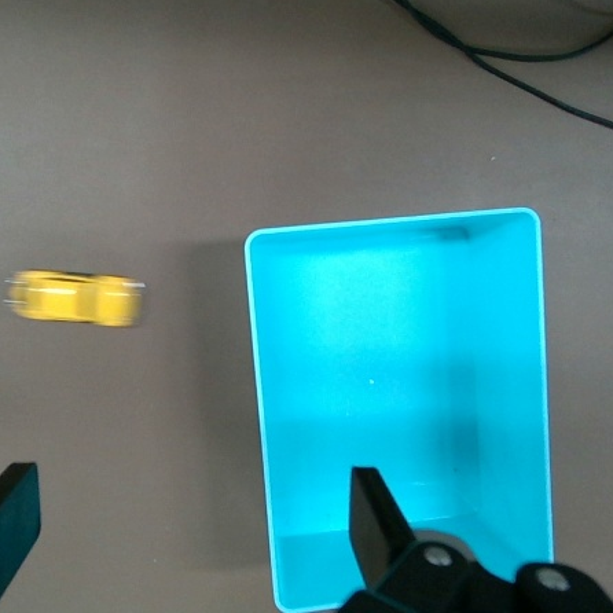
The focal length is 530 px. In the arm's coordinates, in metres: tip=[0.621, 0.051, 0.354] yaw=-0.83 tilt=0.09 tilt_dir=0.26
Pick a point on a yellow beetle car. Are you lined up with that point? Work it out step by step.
Yellow beetle car: at (103, 300)
Where the gripper would land: (205, 332)
Error right in the image ~ -0.094 m
Error up in the image ~ 0.034 m
Image right, in the arm's axes = (cos(yaw), sin(yaw)) = (cos(-0.83), sin(-0.83)) = (0.675, -0.738)
Image up, in the arm's axes = (-sin(yaw), cos(yaw)) = (0.738, 0.675)
Move = error right * image right + error up * image up = -0.094 * (0.675, -0.738) + 0.034 * (0.738, 0.675) = (-0.038, 0.092) m
Target = tip + move = (0.621, 0.051) + (-0.038, 0.092) = (0.583, 0.143) m
Length of the move = sqrt((-0.038)**2 + 0.092**2) = 0.100 m
Lined up (within 0.02 m)? 0.100 >= 0.02, so no
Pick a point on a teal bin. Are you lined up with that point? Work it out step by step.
Teal bin: at (400, 327)
Where the gripper would land: (205, 332)
Error right in the image ~ 0.192 m
Error up in the image ~ 0.002 m
Image right, in the arm's axes = (cos(yaw), sin(yaw)) = (cos(-0.83), sin(-0.83)) = (0.675, -0.738)
Image up, in the arm's axes = (-sin(yaw), cos(yaw)) = (0.738, 0.675)
Move = error right * image right + error up * image up = 0.192 * (0.675, -0.738) + 0.002 * (0.738, 0.675) = (0.131, -0.140) m
Target = tip + move = (0.621, 0.051) + (0.131, -0.140) = (0.752, -0.089) m
Length of the move = sqrt(0.131**2 + (-0.140)**2) = 0.192 m
Lined up (within 0.02 m)? 0.192 >= 0.02, so no
